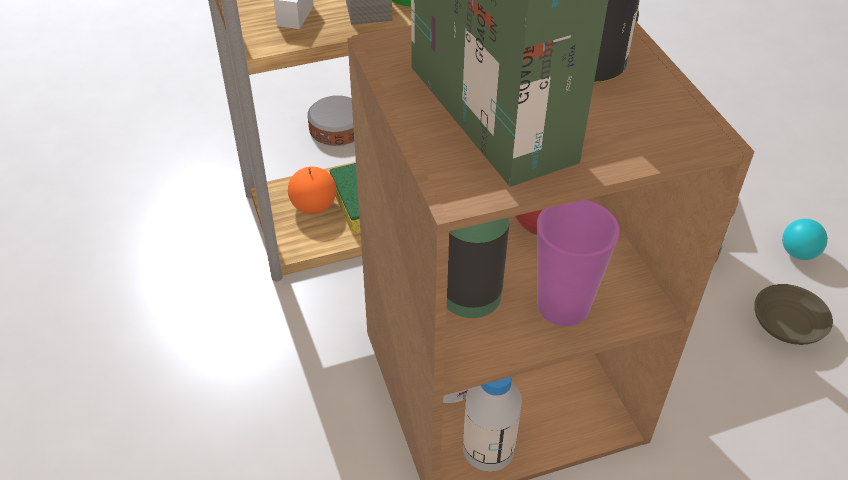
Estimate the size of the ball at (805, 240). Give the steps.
True size: about 5.2 cm
Endpoints: (805, 218), (805, 259)
Apparent size = 259 - 218 = 41 px
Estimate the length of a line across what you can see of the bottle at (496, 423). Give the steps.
True size: about 5.4 cm
Endpoints: (464, 421), (518, 425)
Apparent size = sqrt((518 - 464)^2 + (425 - 421)^2) = 54 px
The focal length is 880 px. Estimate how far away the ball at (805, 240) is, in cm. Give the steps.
Depth = focal length * true size / apparent size = 880 * 5.2 / 41 = 111.6 cm
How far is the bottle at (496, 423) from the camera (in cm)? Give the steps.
Depth = focal length * true size / apparent size = 880 * 5.4 / 54 = 88.0 cm
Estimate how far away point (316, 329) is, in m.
1.06
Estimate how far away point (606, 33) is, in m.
0.68
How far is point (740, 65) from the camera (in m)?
1.45
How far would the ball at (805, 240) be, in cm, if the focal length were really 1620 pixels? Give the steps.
Depth = focal length * true size / apparent size = 1620 * 5.2 / 41 = 205.5 cm
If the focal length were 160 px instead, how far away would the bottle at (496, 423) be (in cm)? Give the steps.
Depth = focal length * true size / apparent size = 160 * 5.4 / 54 = 16.0 cm
